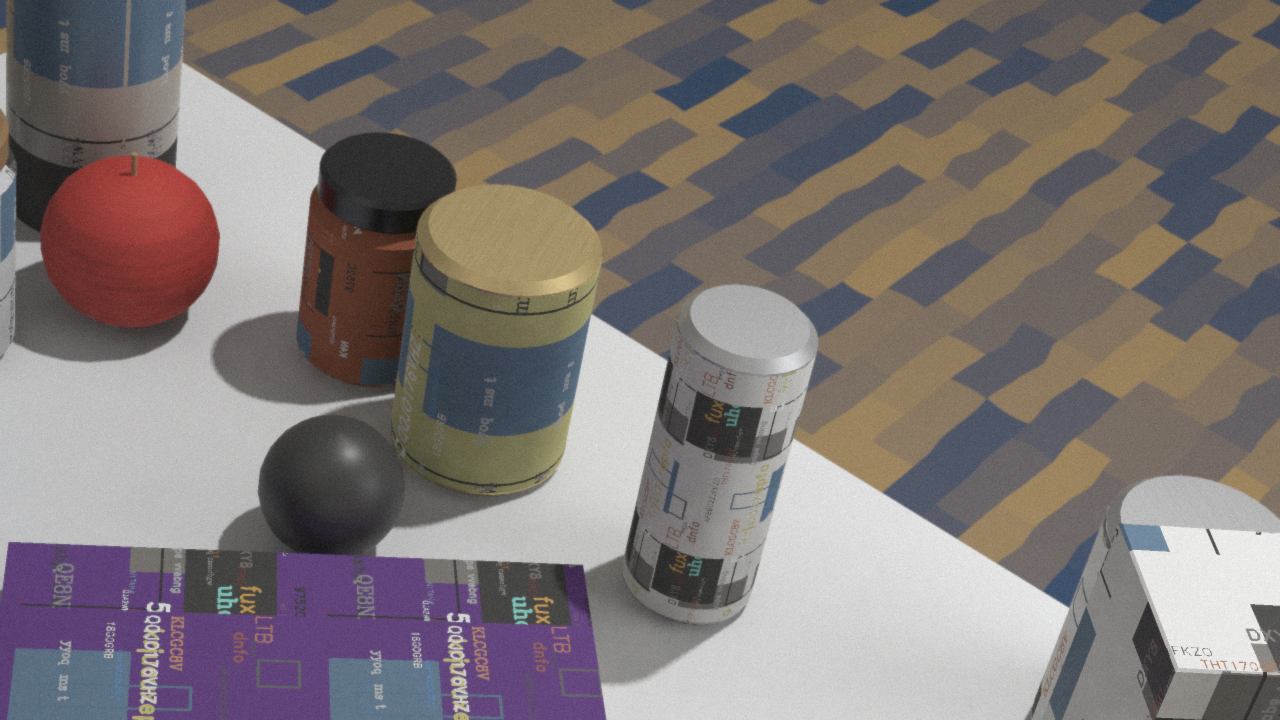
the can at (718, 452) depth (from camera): 866 millimeters
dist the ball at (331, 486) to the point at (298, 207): 257 millimeters
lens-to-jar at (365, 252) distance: 958 millimeters
